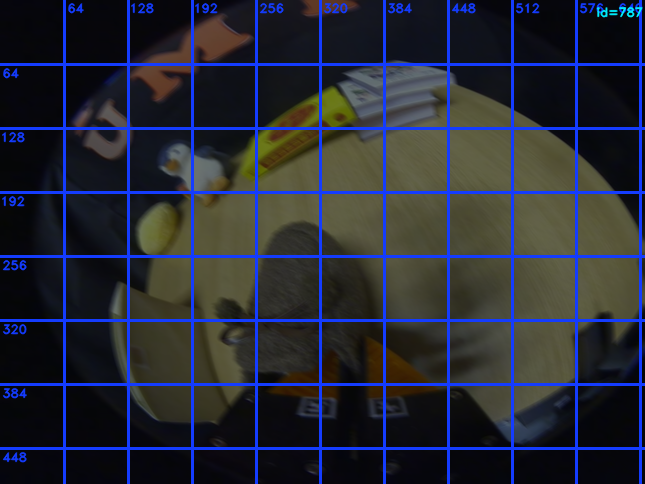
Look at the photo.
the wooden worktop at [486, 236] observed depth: 0.18m.
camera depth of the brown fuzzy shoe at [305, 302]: 0.13m.
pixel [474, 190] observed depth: 0.21m.
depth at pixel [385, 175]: 0.29m.
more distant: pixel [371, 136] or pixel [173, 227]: Pixel [173, 227].
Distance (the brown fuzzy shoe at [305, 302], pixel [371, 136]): 0.34m.
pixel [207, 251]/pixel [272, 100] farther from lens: Pixel [272, 100].
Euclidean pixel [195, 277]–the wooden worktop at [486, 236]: 0.51m.
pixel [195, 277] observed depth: 0.41m.
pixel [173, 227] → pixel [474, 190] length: 0.73m.
